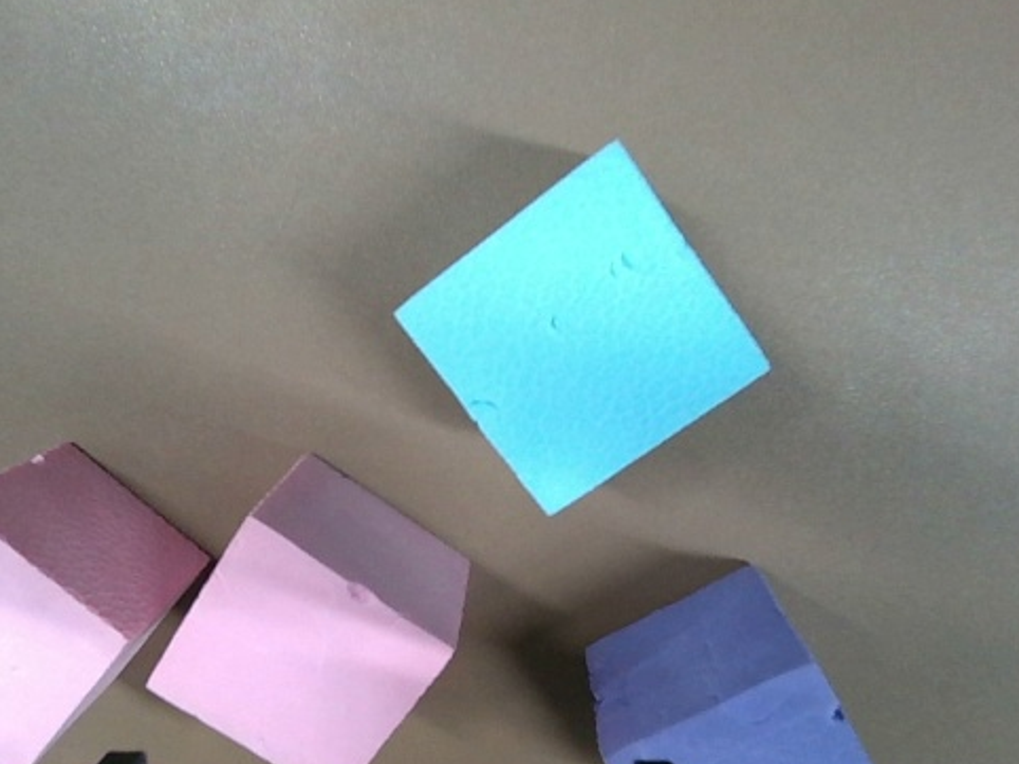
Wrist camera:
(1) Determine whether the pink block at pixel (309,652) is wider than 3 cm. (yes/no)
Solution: yes
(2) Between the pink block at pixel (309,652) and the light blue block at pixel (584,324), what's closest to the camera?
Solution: the light blue block
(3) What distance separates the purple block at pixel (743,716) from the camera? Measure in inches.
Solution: 8.2 in
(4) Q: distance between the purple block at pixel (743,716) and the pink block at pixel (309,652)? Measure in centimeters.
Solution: 11.2 cm
